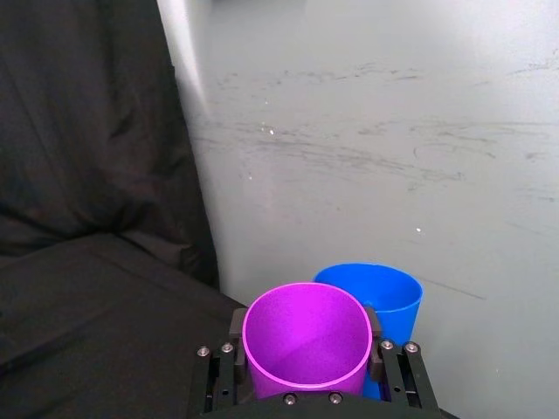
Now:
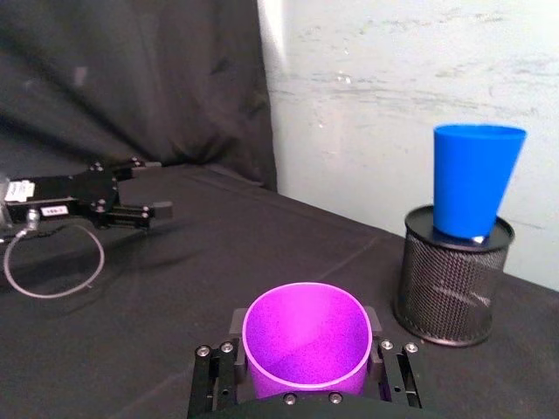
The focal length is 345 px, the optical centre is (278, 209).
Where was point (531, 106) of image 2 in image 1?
[457, 170]
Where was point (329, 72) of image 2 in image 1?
[252, 122]
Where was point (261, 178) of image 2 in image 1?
[188, 240]
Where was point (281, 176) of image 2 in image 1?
[217, 228]
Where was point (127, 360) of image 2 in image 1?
out of view
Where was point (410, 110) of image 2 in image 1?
[337, 167]
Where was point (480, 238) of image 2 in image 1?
out of view
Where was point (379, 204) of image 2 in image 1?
[317, 263]
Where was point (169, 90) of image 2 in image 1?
[64, 157]
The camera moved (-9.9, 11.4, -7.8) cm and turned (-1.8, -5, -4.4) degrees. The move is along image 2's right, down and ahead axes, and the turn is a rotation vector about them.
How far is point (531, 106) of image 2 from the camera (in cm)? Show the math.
In image 1: (457, 170)
Lens distortion: small
Without the rotation = (457, 170) rotated by (1.8, 5, 4.4) degrees = (501, 173)
Shift in y = 173 - 106 = 67 px
Pixels from centre = 173 - 209 = -36 px
Depth = (focal length * move down - pixels from centre * move ahead) / shift = (345 * 11.4 - (-36) * (-7.8)) / 67 = (3933 - 280.8) / 67 = 3652.2 / 67 = 54.5 cm
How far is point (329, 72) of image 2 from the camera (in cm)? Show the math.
In image 1: (252, 122)
Lens distortion: small
Without the rotation = (252, 122) rotated by (1.8, 5, 4.4) degrees = (289, 110)
Shift in x = 289 - 329 = -40 px
Pixels from centre = 289 - 278 = 11 px
Depth = (focal length * move right - pixels from centre * move ahead) / shift = (345 * (-9.9) - 11 * (-7.8)) / (-40) = (-3415.5 - (-85.8)) / (-40) = -3329.7 / (-40) = 83.2 cm
